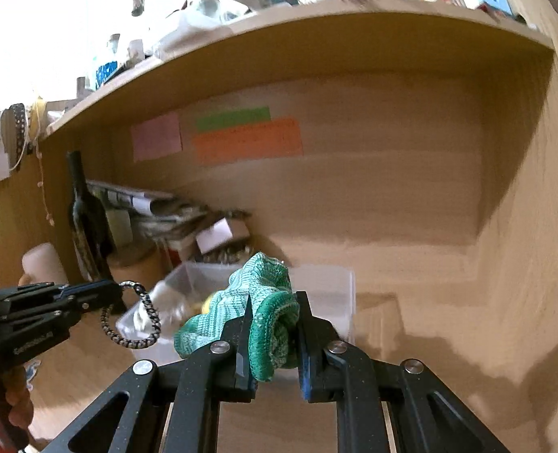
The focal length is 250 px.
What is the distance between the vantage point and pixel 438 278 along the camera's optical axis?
0.367 meters

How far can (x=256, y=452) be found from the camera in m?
0.153

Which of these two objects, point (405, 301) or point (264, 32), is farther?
point (405, 301)

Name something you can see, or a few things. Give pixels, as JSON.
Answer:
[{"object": "green-and-white knit glove", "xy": [266, 295]}, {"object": "cord", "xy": [139, 319]}]

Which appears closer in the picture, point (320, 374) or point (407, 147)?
point (320, 374)

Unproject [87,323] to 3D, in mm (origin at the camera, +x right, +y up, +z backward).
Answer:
(-352, -173, -333)

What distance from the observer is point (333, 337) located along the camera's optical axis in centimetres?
8.5

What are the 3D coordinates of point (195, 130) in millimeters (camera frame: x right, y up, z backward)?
(-157, 184, -433)

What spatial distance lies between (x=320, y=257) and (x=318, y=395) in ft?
1.290

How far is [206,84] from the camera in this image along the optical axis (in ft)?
1.017

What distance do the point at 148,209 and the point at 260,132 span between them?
0.736 feet

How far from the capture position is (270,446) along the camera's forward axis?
6.27 inches

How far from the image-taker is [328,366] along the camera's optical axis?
71mm

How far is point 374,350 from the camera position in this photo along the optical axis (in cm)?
25.7

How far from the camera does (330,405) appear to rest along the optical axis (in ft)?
0.647

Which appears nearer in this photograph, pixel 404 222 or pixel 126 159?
pixel 404 222

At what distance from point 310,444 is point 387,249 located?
33.5 centimetres

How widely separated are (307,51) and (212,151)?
0.268 m
